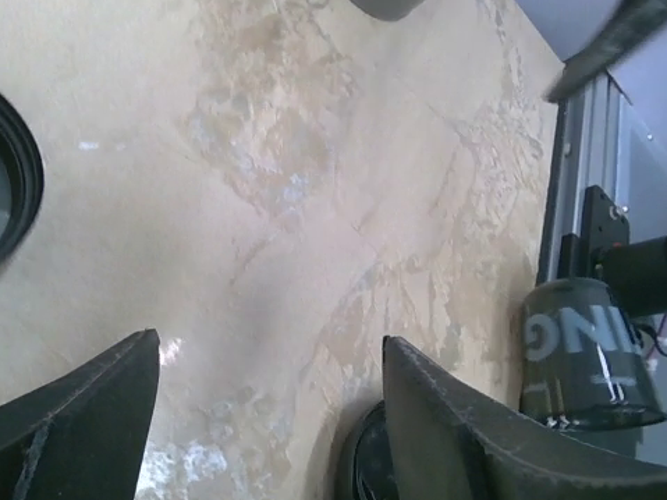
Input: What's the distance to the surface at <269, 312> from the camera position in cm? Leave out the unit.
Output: 26.9
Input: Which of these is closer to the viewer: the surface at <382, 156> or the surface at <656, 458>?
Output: surface at <382, 156>
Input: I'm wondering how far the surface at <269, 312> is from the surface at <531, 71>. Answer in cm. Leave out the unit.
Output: 40.6
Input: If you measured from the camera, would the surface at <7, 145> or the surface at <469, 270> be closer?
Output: surface at <7, 145>
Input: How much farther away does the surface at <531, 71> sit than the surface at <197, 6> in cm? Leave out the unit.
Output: 25.3
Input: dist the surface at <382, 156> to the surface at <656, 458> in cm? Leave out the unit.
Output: 37.8
